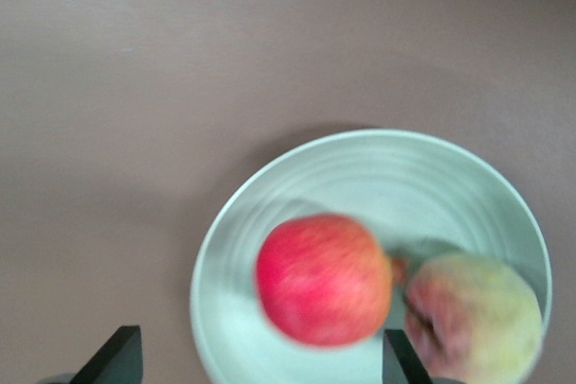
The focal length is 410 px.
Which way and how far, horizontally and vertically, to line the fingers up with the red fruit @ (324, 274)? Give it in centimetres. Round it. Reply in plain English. The end effector points straight at the red fruit @ (324, 274) after shifting 3 cm right and 1 cm up.
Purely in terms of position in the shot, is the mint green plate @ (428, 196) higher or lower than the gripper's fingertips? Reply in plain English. The mint green plate @ (428, 196) is higher in the shot.
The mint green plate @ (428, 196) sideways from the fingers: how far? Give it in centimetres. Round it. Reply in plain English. Compared with the fingertips, the mint green plate @ (428, 196) sits off to the side by 10 cm right.
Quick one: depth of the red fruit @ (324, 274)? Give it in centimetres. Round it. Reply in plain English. The distance between the camera and the red fruit @ (324, 274) comes out to 21 cm.
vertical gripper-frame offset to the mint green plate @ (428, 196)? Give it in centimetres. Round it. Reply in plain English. The gripper's vertical error to the mint green plate @ (428, 196), expressed in its own frame, is 4 cm up.
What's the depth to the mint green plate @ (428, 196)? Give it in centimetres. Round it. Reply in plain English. The estimated depth of the mint green plate @ (428, 196) from the camera is 26 cm.
